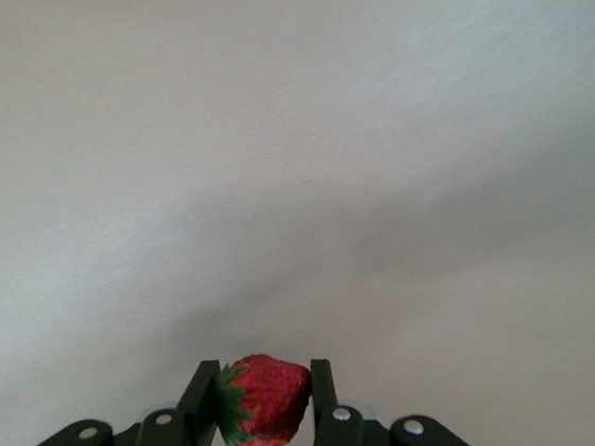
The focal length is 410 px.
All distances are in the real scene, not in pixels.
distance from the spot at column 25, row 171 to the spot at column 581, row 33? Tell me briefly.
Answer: Approximately 331 mm.
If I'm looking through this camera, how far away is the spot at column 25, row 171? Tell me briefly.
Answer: Looks like 261 mm.
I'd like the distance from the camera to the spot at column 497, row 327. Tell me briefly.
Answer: I'd say 243 mm.
